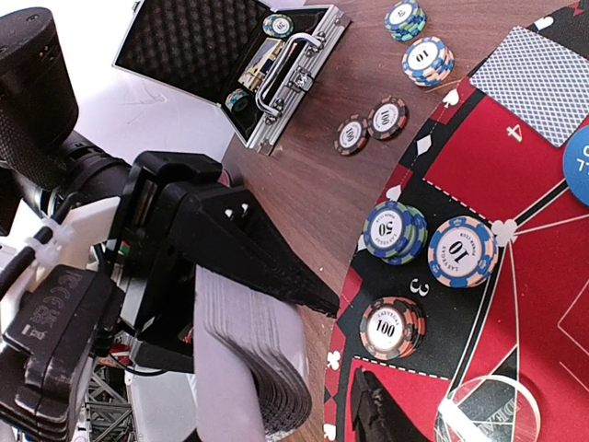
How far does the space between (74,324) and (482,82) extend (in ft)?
0.811

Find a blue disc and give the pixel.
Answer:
(581,166)

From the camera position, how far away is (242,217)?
14.5 cm

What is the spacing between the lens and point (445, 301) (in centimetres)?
16.8

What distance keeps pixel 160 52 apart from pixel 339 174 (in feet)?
1.237

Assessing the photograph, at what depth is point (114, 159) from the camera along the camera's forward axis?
14.5 centimetres

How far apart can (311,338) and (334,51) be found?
314 mm

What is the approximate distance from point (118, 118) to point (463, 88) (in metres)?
0.525

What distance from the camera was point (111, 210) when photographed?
0.111 m

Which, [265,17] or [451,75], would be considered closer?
[451,75]

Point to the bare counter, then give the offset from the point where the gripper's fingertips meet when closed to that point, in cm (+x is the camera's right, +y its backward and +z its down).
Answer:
(305,175), offset (0.4, -22.5, -9.8)

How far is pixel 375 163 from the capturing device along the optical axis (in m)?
0.245

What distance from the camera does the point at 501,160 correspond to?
159 millimetres

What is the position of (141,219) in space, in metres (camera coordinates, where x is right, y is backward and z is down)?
(-0.065, -0.117, 0.000)

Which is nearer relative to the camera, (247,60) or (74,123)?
(74,123)

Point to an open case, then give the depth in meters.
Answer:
[184, 46], 0.437 meters

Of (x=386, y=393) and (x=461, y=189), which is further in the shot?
(x=461, y=189)

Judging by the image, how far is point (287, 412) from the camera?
0.314ft

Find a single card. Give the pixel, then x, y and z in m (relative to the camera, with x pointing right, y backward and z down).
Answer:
[542,83], at (0.152, -0.141, -0.084)

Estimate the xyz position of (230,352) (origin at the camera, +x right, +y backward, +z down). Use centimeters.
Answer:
(-2.1, -9.0, 4.1)

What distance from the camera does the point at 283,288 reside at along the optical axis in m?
0.123
